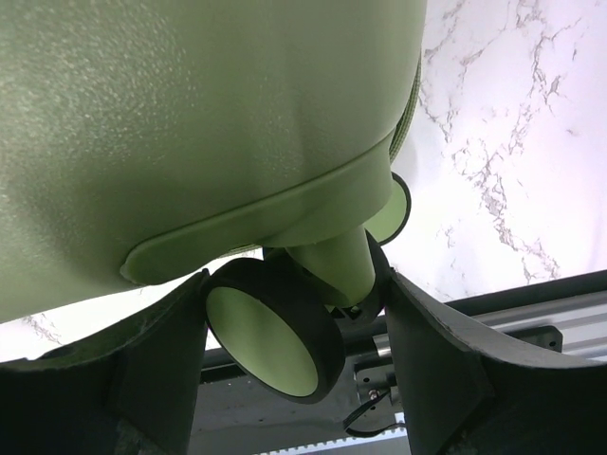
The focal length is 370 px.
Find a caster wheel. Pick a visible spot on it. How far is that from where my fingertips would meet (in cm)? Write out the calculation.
Where the fingertips would meet: at (296, 280), depth ≈ 14.9 cm
Caster wheel: at (268, 318), depth ≈ 11.2 cm
Forward = object depth − fingertip depth = 11.2 − 14.9 = -3.7 cm
Right of the fingertips ≈ -0.8 cm
Down from the fingertips ≈ 0.6 cm
Straight-line distance = √(forward² + right² + down²) = √((-3.7)² + (-0.8)² + 0.6²) = 3.8 cm
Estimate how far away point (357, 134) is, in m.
0.075
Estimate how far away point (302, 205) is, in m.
0.084
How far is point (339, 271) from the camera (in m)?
0.111
